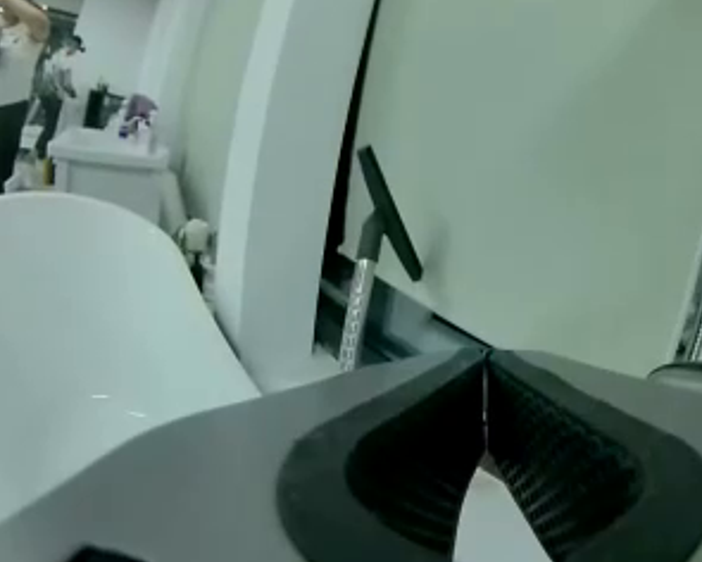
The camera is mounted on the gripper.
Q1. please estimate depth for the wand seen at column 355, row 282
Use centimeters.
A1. 61.3 centimeters.

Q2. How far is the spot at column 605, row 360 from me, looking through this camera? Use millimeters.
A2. 416 millimeters or so.

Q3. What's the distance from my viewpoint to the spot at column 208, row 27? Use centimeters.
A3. The spot at column 208, row 27 sits about 190.6 centimeters away.

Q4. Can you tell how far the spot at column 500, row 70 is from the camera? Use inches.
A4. Around 19.1 inches.

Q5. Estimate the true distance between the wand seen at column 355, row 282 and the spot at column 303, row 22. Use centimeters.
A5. approx 58.2 centimeters

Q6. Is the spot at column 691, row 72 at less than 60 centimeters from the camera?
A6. Yes.

